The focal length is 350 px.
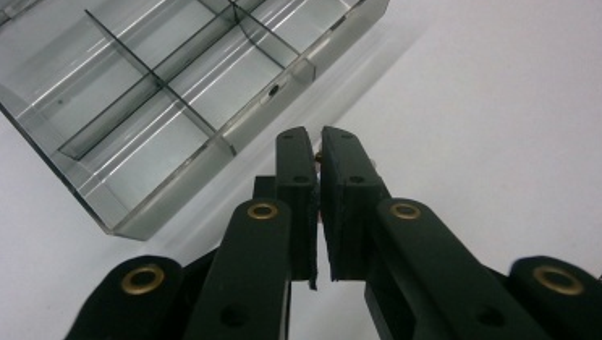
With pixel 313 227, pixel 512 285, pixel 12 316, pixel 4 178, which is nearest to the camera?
pixel 512 285

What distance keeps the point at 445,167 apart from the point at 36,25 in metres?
0.229

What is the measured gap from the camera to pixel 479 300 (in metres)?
0.054

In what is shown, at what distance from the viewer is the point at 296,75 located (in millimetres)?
173

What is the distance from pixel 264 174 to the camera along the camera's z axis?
0.190 m

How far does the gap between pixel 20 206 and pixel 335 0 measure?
0.718 ft

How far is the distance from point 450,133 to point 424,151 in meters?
0.019

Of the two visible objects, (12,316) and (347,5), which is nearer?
(12,316)

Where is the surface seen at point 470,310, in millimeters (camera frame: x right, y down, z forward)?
(25, 21, 52)

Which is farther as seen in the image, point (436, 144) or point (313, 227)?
point (436, 144)

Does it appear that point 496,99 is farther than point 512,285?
Yes

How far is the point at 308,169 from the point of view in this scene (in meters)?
0.093

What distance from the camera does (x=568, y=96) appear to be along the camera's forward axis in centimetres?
20.4

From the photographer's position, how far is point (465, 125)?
199 millimetres

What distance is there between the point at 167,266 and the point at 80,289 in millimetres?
146

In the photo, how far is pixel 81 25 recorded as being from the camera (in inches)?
7.79

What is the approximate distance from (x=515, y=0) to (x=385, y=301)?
0.764 ft

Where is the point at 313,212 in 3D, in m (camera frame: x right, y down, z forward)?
(0.003, 0.011, 0.089)

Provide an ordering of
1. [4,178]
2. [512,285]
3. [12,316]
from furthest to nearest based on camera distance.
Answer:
[4,178] → [12,316] → [512,285]

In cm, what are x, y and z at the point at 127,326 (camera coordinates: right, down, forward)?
(-2.6, 2.3, 5.0)

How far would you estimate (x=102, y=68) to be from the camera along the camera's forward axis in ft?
0.674

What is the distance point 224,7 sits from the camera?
204 mm

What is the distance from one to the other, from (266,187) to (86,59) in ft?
0.569
